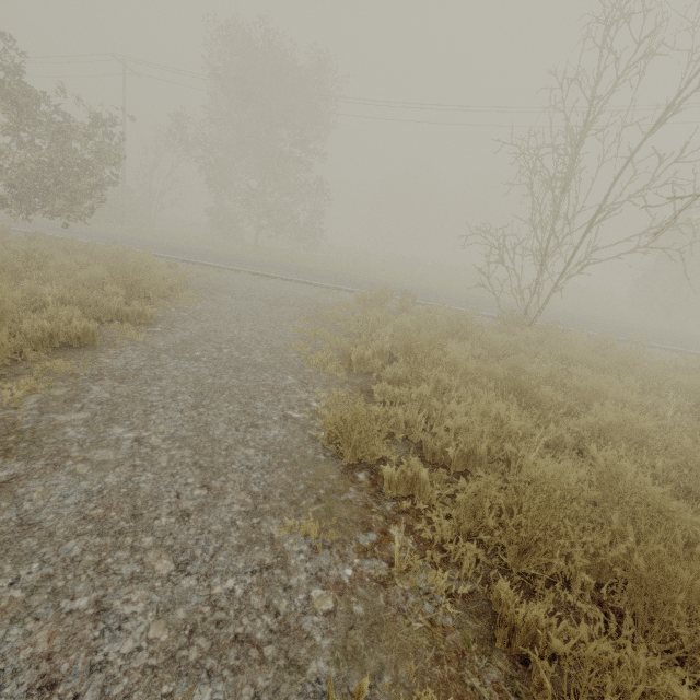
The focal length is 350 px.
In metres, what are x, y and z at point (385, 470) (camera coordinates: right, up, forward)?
(0.29, -1.00, 2.89)

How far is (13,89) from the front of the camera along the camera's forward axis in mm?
10680

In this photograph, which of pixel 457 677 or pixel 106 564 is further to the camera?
pixel 106 564

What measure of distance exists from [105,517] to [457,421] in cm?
299

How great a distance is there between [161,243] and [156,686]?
2043 centimetres

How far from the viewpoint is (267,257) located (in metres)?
22.7

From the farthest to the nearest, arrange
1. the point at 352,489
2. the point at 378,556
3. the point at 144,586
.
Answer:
the point at 352,489 → the point at 378,556 → the point at 144,586

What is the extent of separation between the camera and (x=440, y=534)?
250cm

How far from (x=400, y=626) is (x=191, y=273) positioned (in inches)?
454

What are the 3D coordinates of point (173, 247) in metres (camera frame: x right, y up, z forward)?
(-8.67, 5.02, 17.17)

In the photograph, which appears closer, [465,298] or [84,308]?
[84,308]

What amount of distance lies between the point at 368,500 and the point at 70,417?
9.48 ft

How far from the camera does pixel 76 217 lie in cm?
1189

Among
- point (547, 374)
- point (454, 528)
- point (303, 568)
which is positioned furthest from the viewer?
point (547, 374)

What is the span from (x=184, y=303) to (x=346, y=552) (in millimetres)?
7428

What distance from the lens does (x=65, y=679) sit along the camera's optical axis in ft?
4.92

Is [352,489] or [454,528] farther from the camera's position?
[352,489]

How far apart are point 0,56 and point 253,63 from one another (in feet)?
50.5

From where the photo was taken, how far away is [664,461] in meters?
3.70

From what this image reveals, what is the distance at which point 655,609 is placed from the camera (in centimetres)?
215

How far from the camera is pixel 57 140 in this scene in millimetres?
11508

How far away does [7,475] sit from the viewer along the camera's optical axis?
8.27ft

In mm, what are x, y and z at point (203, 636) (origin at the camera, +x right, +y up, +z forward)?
(-725, -1421, 1738)
